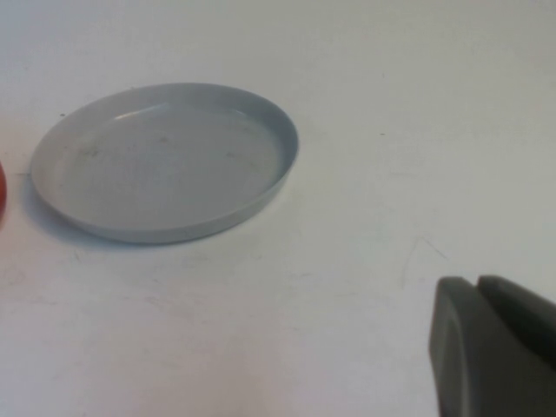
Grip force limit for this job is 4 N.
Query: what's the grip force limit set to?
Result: 4 N
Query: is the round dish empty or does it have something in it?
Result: it's empty
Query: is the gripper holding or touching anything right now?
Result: No, nothing can be seen in its grip or touching it.
Query: How far off is the grey plate at x=166, y=161 from whoever took this picture? [centimetres] Just the number.
Result: 39.9
Query: How far is the point at x=431, y=383 from where the picture was taken? [centimetres] Just the number.
Result: 26.2
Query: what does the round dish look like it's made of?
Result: It looks like smooth plastic, though it could be painted metal.
